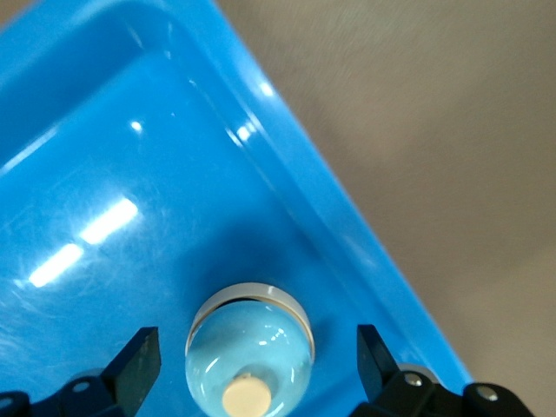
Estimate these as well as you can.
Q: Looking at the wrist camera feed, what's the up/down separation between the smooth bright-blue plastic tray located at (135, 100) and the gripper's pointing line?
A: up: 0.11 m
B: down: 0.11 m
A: A
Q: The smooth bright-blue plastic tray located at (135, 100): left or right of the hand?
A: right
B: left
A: B
